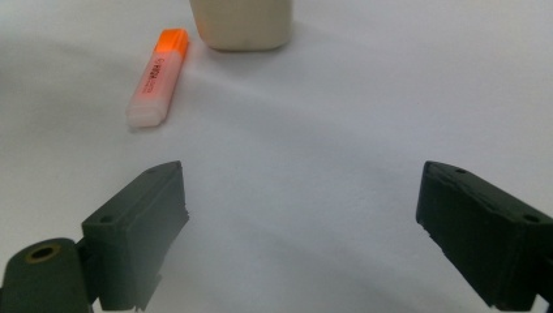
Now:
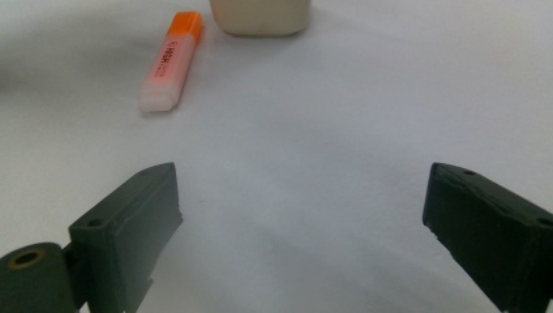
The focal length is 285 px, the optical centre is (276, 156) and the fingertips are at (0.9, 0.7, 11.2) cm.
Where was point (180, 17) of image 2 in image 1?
[167, 34]
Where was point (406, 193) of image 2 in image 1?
[399, 193]
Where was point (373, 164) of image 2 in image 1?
[364, 167]
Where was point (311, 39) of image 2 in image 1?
[294, 52]
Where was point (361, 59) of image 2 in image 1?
[343, 70]
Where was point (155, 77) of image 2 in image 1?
[143, 93]
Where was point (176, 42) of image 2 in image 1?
[162, 59]
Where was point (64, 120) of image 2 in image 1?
[54, 137]
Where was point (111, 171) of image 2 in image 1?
[103, 184]
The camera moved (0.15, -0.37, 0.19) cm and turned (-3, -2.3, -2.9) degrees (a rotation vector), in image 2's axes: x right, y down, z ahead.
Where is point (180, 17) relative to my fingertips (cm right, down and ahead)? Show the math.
Match in image 1: (167, 34)
Lens distortion: small
With the camera's turn undone = (167, 34) rotated by (3, 2.3, 2.9) degrees = (184, 13)
Disparity in x = 184 − 180 = 4 px, too small to triangulate
Depth ≈ 24.0 cm
Right of the camera = (x − centre x) × depth / focal length = (180 − 276) × 24.0 / 285 = -8.1 cm
Down from the camera = (y − centre y) × depth / focal length = (17 − 156) × 24.0 / 285 = -11.7 cm
From the fingertips = (right, down, depth) − fingertips = (-8.1, -11.7, 24.0) − (0.9, 0.7, 11.2) = (-9.0, -12.4, 12.8) cm
Is that point where the fingertips would close? no
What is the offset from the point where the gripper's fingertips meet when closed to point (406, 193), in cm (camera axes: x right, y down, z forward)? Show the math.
Match in image 1: (399, 193)
Lens distortion: small
With the camera's turn undone = (399, 193) rotated by (3, 2.3, 2.9) degrees = (410, 185)
Disparity in y = 185 − 193 = -8 px, too small to triangulate
Depth ≈ 13.9 cm
Right of the camera = (x − centre x) × depth / focal length = (406 − 276) × 13.9 / 285 = 6.3 cm
Down from the camera = (y − centre y) × depth / focal length = (193 − 156) × 13.9 / 285 = 1.8 cm
From the fingertips = (right, down, depth) − fingertips = (6.3, 1.8, 13.9) − (0.9, 0.7, 11.2) = (5.4, 1.1, 2.7) cm
Is that point where the fingertips would close? no
